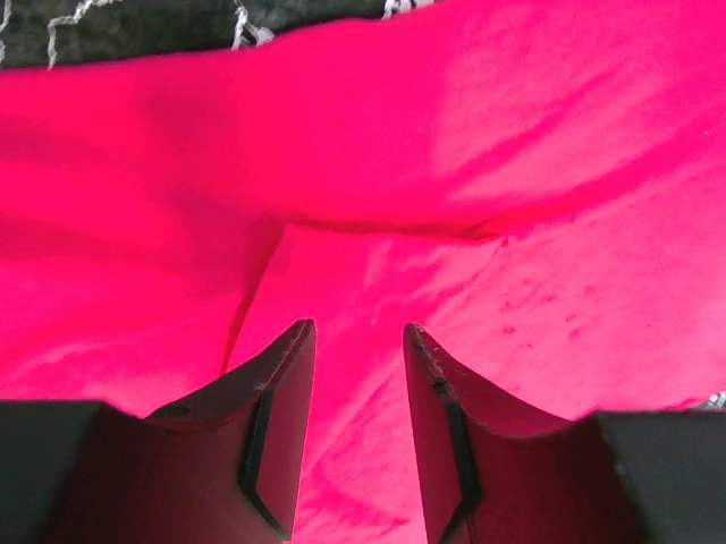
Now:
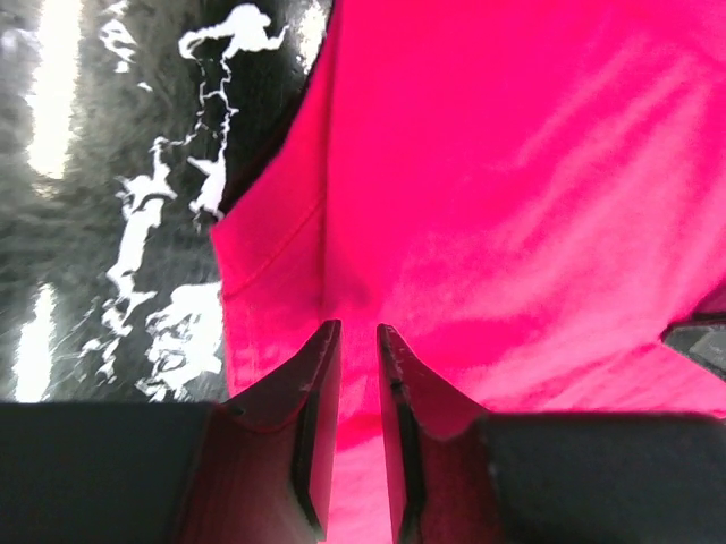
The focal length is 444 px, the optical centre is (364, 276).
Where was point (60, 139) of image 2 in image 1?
out of view
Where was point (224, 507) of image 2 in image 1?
on the gripper
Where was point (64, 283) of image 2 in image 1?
out of view
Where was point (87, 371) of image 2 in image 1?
out of view
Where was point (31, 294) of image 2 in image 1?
out of view
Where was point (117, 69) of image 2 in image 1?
out of view
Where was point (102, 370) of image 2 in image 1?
out of view
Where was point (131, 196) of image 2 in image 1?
out of view
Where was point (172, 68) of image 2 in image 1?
out of view
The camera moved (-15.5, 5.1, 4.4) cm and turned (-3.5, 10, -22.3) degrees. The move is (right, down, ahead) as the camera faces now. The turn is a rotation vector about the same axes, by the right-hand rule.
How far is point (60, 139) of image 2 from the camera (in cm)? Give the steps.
Match in image 1: out of view, so can't triangulate
Estimated depth: about 10.0 cm
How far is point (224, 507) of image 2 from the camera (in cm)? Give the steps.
Match in image 1: it moves with the camera, so can't triangulate
Estimated depth: about 3.9 cm
